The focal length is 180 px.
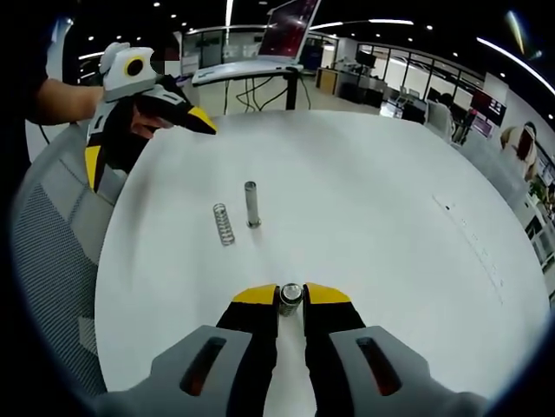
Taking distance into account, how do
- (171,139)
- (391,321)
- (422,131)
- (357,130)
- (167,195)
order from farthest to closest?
(422,131), (357,130), (171,139), (167,195), (391,321)

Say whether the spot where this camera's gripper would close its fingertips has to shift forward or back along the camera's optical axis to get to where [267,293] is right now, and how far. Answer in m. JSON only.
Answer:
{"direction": "back", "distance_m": 0.034}

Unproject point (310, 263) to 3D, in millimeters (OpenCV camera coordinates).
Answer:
(25, 61, 181)

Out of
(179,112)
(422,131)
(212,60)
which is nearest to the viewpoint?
(179,112)

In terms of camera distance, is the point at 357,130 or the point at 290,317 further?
the point at 357,130

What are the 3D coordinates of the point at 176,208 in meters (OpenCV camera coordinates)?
(-0.148, 0.006, 0.219)

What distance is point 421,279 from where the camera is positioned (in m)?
0.164

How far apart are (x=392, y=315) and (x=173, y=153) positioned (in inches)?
17.57

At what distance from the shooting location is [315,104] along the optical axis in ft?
10.870

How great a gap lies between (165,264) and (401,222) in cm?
30.9

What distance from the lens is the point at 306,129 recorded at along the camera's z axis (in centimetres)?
43.3

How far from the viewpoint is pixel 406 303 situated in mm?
145

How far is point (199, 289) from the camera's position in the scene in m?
0.149

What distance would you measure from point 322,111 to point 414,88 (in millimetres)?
5833

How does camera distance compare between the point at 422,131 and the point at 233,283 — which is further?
the point at 422,131

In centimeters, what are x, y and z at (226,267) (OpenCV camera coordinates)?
(-5.9, 6.4, 17.0)

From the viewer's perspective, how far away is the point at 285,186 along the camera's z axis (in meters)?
0.266

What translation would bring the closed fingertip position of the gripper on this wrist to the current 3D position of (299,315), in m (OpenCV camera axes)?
(0.009, 0.038, 0.016)

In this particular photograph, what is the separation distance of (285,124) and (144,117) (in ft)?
1.116

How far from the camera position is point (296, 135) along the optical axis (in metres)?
0.401

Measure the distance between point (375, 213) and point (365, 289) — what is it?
11.7 cm

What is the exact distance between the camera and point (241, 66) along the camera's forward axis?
1.282 feet

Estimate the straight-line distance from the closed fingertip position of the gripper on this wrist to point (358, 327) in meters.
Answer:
0.071

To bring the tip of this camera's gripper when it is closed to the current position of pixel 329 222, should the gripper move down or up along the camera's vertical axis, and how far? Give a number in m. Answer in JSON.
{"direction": "up", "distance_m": 0.038}

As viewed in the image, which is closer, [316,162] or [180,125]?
[180,125]

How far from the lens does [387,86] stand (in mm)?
4129

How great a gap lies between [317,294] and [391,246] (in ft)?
0.528
